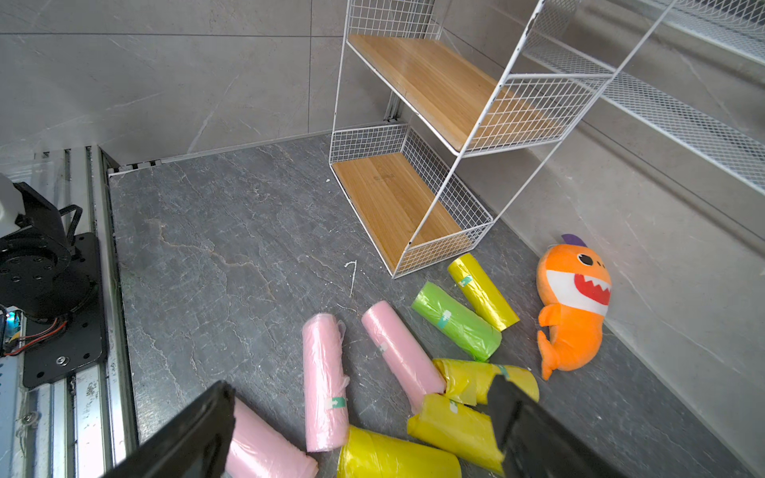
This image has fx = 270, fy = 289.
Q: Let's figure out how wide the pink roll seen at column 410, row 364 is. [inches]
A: I'd say 2.0 in.
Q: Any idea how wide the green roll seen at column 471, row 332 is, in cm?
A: My estimate is 5.1 cm.
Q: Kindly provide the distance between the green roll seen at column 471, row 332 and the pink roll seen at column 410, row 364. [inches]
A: approx 4.3 in
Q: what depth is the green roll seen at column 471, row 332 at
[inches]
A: Close to 15.6 in.
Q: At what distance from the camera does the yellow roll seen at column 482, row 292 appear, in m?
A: Approximately 0.445 m.
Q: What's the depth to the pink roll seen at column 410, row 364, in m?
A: It's 0.353 m away.
